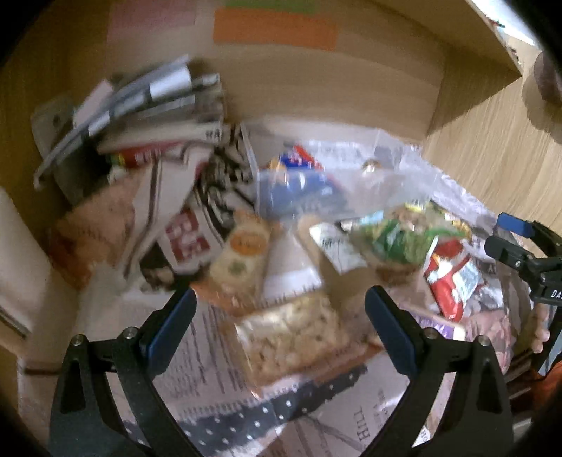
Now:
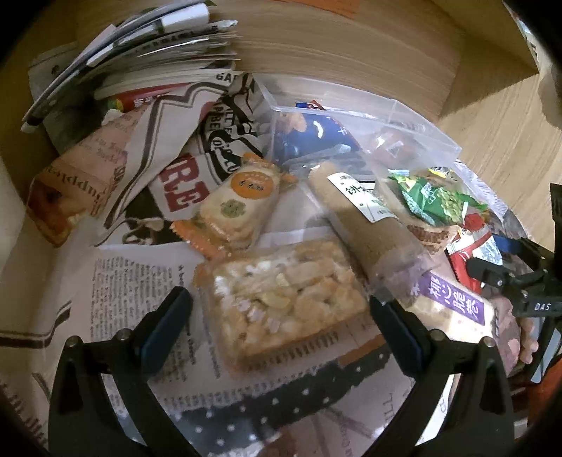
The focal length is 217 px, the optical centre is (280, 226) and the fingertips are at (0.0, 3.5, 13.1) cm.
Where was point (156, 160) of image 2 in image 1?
[161, 217]
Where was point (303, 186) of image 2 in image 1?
[291, 235]
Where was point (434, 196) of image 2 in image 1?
[398, 243]
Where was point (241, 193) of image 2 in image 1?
[241, 253]
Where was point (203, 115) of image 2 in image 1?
[198, 173]
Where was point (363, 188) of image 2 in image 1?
[338, 238]
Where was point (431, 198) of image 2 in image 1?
[395, 245]
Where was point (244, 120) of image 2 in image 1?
[236, 166]
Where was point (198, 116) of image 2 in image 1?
[194, 175]
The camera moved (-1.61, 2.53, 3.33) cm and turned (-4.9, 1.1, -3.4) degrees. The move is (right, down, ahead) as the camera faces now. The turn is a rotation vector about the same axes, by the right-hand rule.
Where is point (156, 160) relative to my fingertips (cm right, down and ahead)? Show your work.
Same point in image 1: (161, 217)
Lens distortion: too large to triangulate
Estimated depth ≈ 17.6 cm
Right of the camera ≈ -11.9 cm
Down from the camera ≈ -6.3 cm
From the fingertips = (right, down, depth) - fingertips = (-11.9, -6.3, 17.6) - (0.0, 3.5, 13.1) = (-11.9, -9.8, 4.5) cm
Would the fingertips close on that exact spot? no
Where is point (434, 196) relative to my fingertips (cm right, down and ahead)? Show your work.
Same point in image 1: (398, 243)
Lens distortion: too large to triangulate
Estimated depth ≈ 12.1 cm
Right of the camera ≈ 10.7 cm
Down from the camera ≈ -2.1 cm
From the fingertips = (right, down, depth) - fingertips = (10.7, -2.1, 12.1) - (0.0, 3.5, 13.1) = (10.7, -5.6, -1.0) cm
Would the fingertips close on that exact spot? no
